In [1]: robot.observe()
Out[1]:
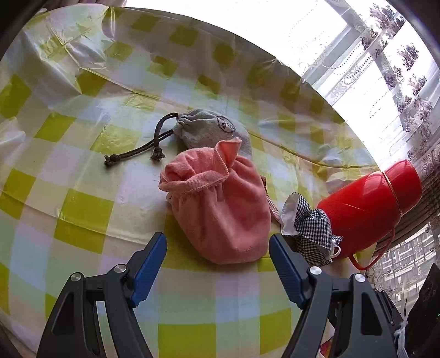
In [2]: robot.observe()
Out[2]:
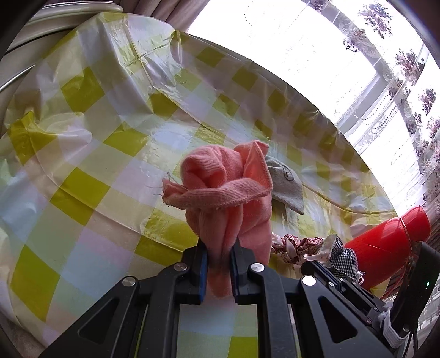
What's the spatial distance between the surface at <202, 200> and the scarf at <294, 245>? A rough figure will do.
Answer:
0.15 meters
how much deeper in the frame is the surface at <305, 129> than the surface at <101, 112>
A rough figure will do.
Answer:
0.25 meters
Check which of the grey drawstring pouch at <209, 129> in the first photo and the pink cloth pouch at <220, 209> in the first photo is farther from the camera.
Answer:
The grey drawstring pouch
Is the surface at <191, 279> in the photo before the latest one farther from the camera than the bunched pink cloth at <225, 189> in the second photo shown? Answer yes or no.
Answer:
Yes
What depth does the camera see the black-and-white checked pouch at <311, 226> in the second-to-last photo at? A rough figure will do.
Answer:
0.19 meters
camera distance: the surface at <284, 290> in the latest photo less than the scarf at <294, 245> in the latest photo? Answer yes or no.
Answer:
Yes
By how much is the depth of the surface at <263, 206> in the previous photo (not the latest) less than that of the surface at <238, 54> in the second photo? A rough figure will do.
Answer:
0.18 meters
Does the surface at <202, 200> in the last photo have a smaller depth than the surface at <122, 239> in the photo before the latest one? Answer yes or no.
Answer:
Yes
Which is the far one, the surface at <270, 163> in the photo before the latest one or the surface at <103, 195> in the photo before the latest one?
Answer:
The surface at <270, 163> in the photo before the latest one
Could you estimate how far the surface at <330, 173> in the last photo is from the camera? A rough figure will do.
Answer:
0.44 meters
